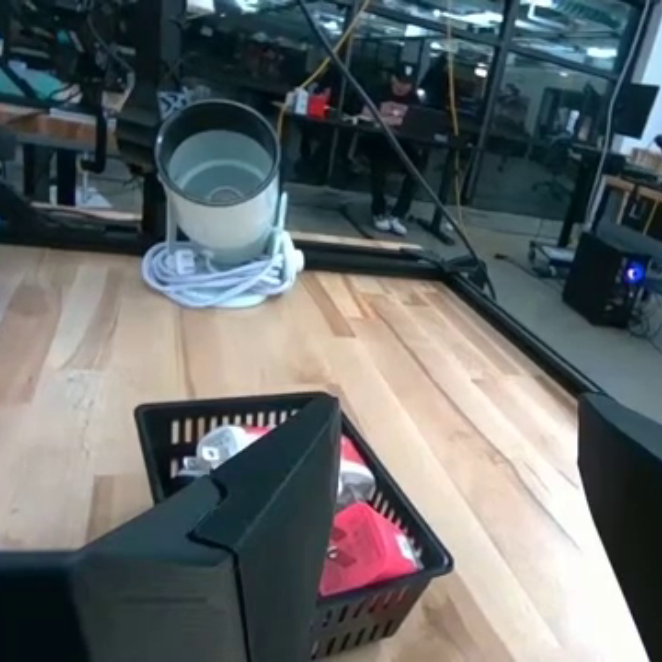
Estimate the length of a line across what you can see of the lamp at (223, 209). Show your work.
Physical size ≈ 20.0 cm
Opposite edges: (223, 100), (223, 306)
Apparent size = 306 - 100 = 206 px
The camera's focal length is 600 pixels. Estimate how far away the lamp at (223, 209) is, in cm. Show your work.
Distance from the camera = focal length × physical size / apparent size = 600 × 20.0 / 206 = 58.3 cm
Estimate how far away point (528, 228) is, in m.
4.464
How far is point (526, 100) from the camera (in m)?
4.147
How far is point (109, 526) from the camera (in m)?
0.310
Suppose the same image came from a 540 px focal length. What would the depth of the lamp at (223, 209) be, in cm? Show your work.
Distance from the camera = focal length × physical size / apparent size = 540 × 20.0 / 206 = 52.4 cm
